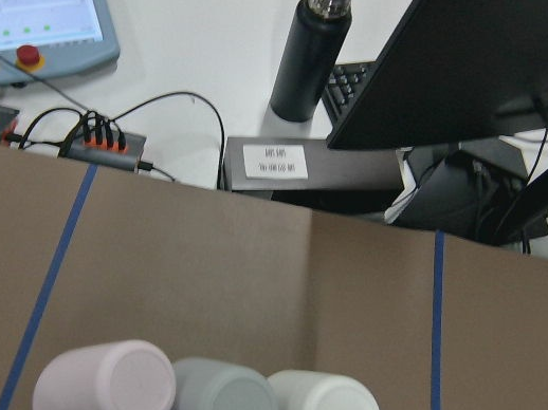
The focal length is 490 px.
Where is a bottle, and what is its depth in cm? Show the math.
Pixel: (322, 22)
Endpoints: (286, 40), (336, 55)
Size in the image = √((336 − 286)² + (55 − 40)²) = 52 px
Actual size ≈ 6.0 cm
Distance = focal length × actual size / size in the image = 490 × 6.0 / 52 = 56.5 cm
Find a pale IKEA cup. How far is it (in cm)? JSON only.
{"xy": [101, 395], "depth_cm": 28.0}
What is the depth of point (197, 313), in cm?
46.6
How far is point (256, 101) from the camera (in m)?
0.65
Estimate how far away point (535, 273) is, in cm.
50.1
